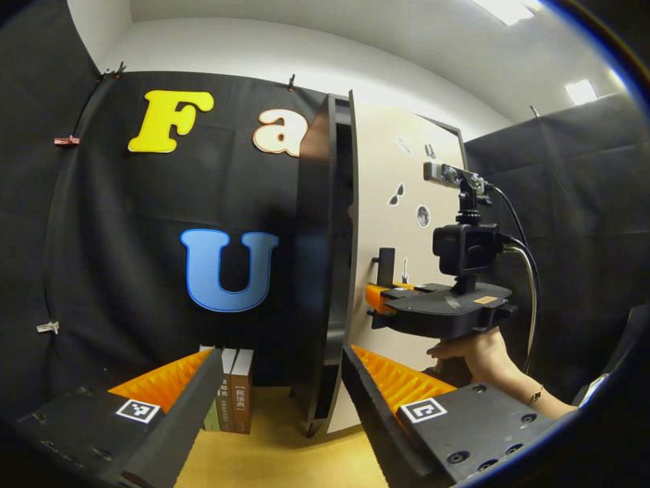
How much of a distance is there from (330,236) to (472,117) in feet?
7.063

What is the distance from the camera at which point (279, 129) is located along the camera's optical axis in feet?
2.925

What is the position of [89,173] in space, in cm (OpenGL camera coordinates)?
(-78.2, 26.3, -55.1)

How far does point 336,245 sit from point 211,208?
51.0 cm

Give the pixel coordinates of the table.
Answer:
(283, 466)

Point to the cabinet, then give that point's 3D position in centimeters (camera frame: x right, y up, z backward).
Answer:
(323,275), at (-0.2, -7.0, -48.7)

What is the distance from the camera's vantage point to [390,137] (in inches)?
16.74

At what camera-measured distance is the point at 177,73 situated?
69.4 cm

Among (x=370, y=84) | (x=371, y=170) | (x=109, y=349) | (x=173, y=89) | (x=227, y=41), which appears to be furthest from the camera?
(x=370, y=84)

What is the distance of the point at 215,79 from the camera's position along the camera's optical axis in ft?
2.531

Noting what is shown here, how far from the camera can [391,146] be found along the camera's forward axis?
42.6 cm

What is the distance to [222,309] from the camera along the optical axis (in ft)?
2.524

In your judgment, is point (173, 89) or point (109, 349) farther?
point (173, 89)

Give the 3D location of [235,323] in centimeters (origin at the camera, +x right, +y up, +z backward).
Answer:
(-29.4, -31.2, -78.6)

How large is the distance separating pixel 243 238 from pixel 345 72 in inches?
47.55

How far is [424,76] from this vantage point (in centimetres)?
148.5

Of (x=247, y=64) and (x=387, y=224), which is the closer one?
(x=387, y=224)

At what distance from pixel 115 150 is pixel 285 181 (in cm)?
64.5

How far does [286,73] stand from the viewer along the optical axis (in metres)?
0.974
